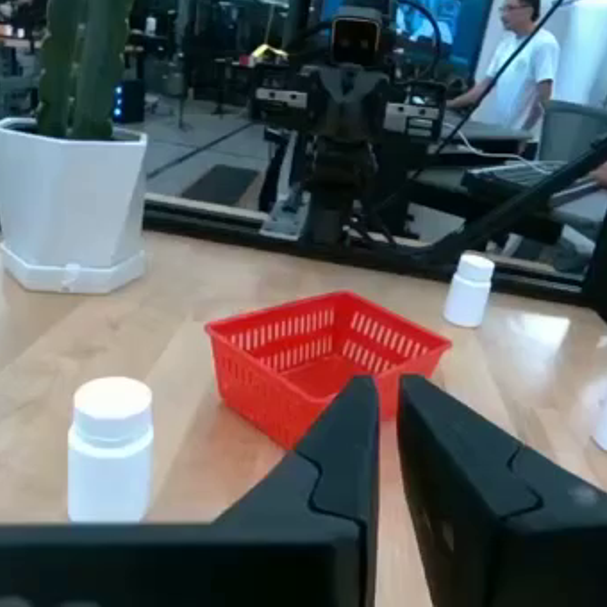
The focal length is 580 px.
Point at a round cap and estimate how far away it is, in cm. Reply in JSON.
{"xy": [113, 399], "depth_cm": 27.8}
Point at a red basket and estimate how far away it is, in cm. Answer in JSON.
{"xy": [295, 347], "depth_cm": 46.8}
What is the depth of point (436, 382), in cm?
49.5
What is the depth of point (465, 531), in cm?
6.9
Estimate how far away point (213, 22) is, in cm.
429.7
